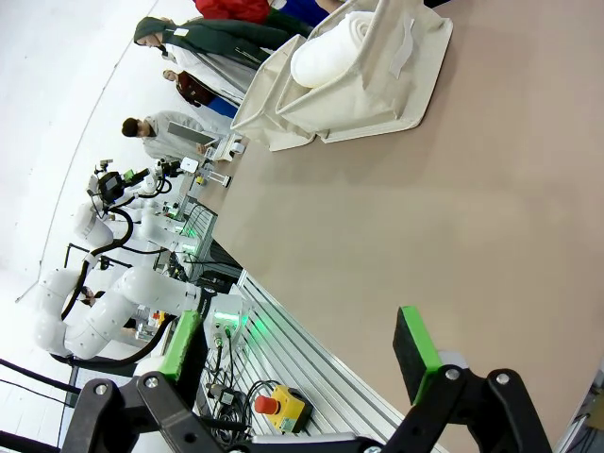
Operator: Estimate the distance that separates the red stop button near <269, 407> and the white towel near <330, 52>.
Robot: 0.64 m
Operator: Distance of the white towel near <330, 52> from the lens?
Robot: 0.45 m
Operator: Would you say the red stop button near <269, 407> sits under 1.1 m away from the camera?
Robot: yes
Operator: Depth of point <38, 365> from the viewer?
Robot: 3.06 m
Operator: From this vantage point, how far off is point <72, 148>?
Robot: 3.69 m
